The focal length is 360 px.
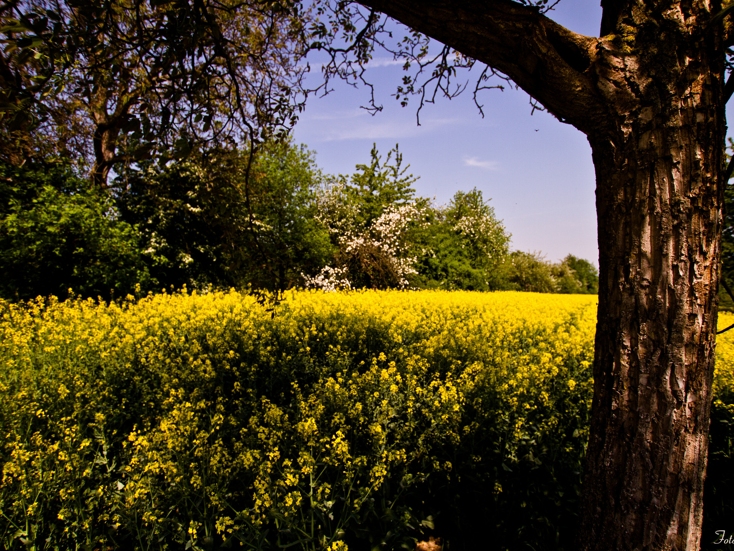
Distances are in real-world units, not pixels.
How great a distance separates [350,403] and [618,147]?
2.32m

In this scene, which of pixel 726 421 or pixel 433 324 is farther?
pixel 433 324

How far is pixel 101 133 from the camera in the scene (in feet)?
35.7

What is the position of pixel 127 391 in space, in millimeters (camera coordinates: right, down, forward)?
(-2333, 1132, 3535)

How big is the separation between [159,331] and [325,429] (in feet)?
11.0

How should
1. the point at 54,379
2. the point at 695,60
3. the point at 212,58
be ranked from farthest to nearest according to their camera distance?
the point at 54,379 > the point at 212,58 > the point at 695,60

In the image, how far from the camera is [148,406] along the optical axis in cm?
340

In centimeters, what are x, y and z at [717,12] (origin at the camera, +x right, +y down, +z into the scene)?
(141, -105, 144)

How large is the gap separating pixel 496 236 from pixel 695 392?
29.5 meters

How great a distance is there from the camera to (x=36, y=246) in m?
7.21

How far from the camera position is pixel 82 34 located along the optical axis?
2244 mm

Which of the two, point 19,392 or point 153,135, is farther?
point 19,392

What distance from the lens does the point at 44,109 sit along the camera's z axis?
6.80ft

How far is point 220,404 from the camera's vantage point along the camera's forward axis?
297cm

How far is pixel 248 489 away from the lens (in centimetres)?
235

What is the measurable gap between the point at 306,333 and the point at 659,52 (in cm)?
411

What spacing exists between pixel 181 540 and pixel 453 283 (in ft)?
60.5

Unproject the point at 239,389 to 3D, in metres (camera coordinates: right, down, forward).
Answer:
(-1.15, 1.03, 3.27)

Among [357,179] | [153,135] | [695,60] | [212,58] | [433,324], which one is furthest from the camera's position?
[357,179]

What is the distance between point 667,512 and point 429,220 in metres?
22.5

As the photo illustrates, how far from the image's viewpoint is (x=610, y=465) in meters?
1.55

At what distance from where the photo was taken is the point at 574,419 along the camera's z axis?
335cm

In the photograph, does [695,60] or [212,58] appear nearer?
[695,60]
